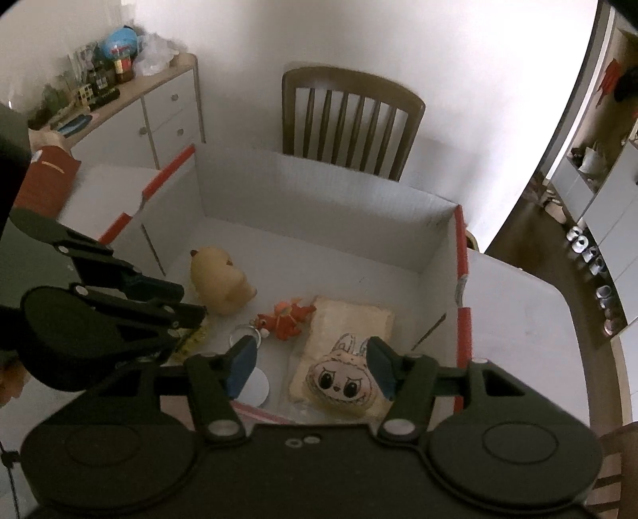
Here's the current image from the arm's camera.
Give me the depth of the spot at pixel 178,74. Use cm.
around 74.3 cm
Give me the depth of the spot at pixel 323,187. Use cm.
around 27.9 cm
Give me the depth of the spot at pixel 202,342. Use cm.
around 25.5 cm
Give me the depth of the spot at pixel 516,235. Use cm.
around 161.4 cm
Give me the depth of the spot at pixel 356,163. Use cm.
around 100.2 cm
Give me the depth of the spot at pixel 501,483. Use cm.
around 3.4 cm
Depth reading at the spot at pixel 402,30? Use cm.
around 62.3 cm
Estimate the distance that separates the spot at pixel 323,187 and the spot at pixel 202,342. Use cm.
around 18.5 cm
